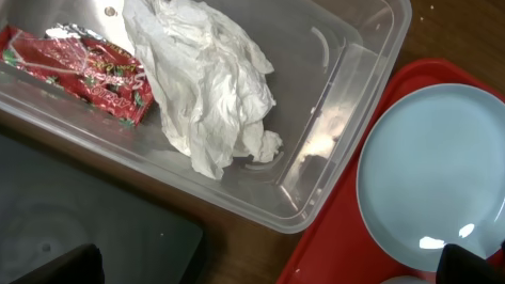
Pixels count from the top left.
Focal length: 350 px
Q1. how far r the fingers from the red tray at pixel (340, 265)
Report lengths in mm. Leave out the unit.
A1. 279

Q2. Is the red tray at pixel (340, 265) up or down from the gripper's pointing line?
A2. down

